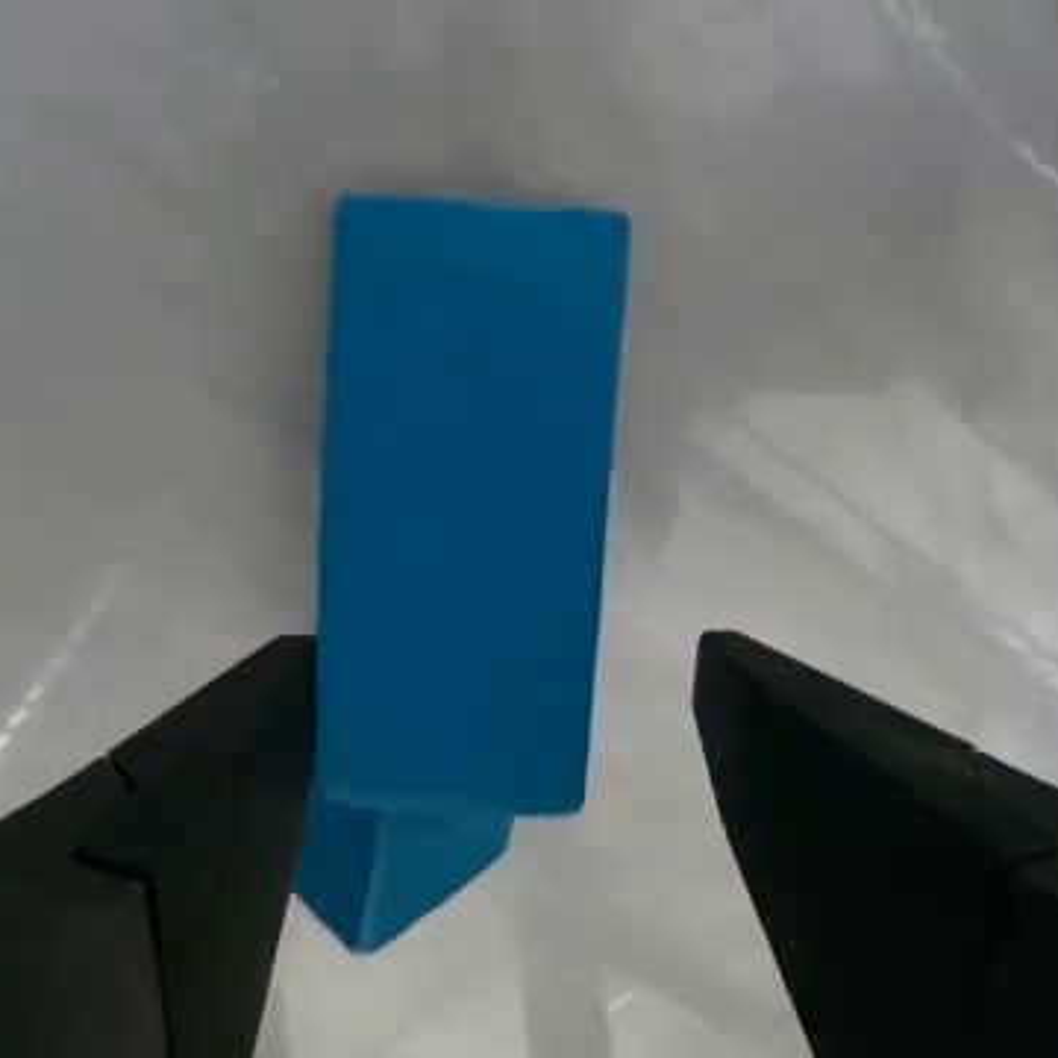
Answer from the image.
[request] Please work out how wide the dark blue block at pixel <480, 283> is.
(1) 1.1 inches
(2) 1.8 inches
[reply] (1)
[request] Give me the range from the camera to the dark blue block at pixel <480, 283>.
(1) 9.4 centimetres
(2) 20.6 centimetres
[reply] (1)
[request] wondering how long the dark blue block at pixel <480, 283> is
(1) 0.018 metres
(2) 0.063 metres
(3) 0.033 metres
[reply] (2)
